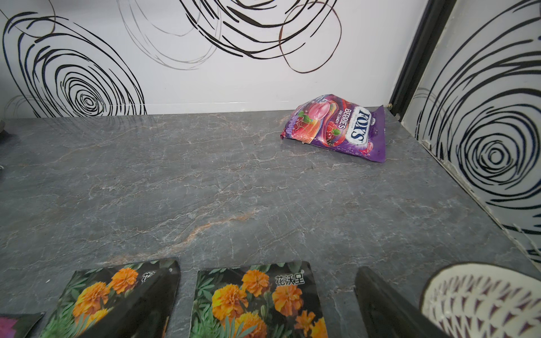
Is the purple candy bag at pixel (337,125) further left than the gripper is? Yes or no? no
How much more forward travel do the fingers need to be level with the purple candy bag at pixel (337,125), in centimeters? 25.6cm
